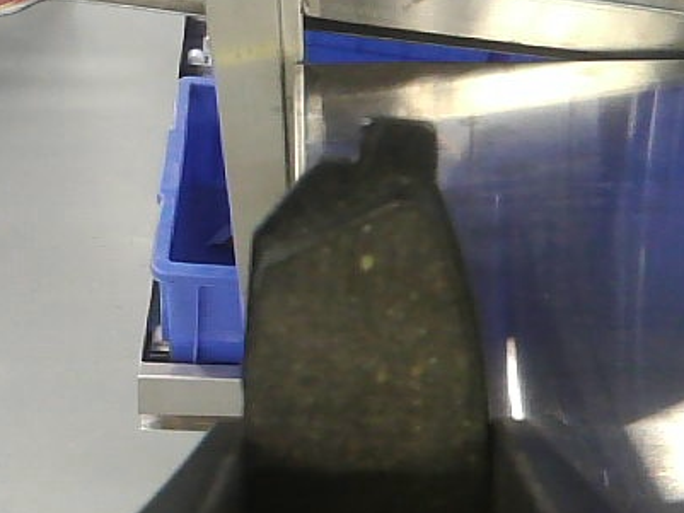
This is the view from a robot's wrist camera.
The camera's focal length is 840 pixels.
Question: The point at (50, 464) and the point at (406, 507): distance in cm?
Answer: 132.8

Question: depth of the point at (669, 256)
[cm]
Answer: 46.4

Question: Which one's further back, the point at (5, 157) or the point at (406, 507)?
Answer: point at (5, 157)

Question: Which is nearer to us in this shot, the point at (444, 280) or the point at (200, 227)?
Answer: point at (444, 280)

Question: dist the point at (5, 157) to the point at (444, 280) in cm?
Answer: 186.6

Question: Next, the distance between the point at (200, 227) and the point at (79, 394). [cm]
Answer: 50.8

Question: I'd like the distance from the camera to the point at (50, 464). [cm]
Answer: 132.3

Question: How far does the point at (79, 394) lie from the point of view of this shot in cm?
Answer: 140.7

